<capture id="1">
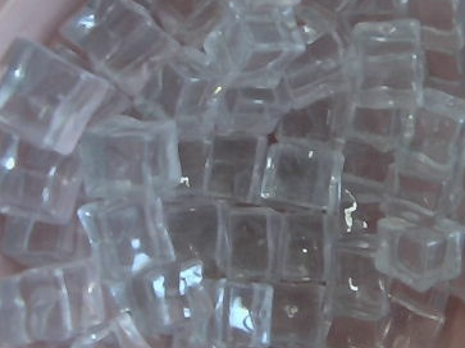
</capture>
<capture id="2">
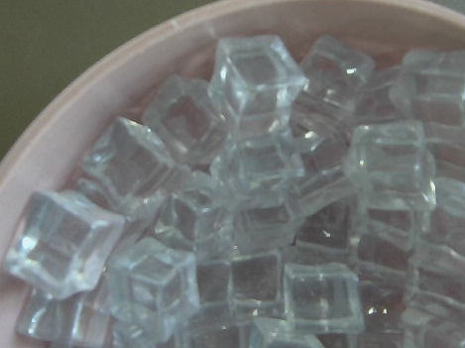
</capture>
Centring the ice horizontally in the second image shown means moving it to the right.
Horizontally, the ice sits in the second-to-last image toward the left.
